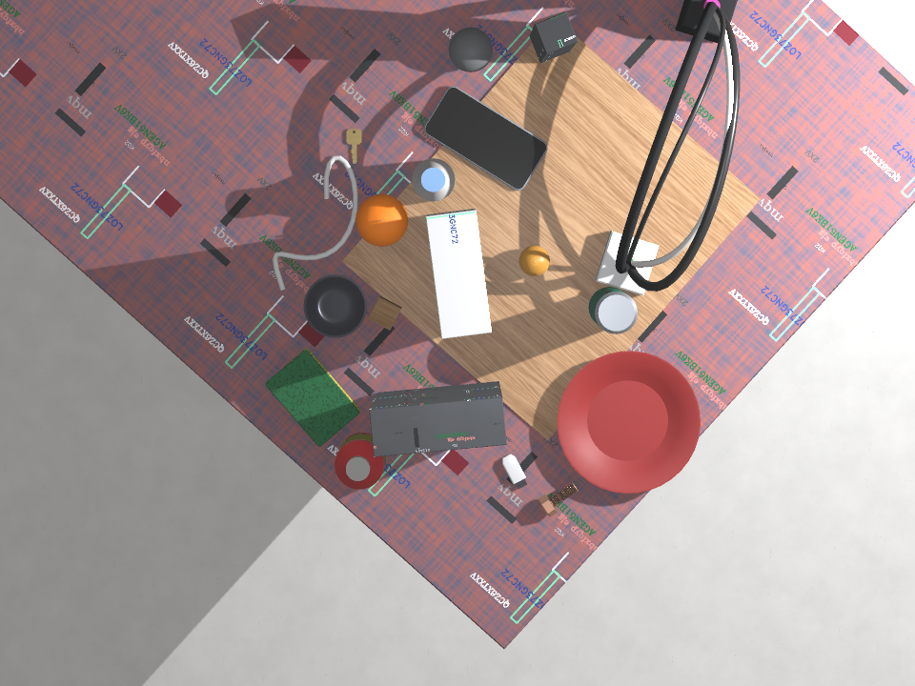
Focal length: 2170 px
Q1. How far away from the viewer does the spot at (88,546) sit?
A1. 3.74 m

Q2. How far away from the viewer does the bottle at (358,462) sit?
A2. 2.70 m

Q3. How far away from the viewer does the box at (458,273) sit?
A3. 2.60 m

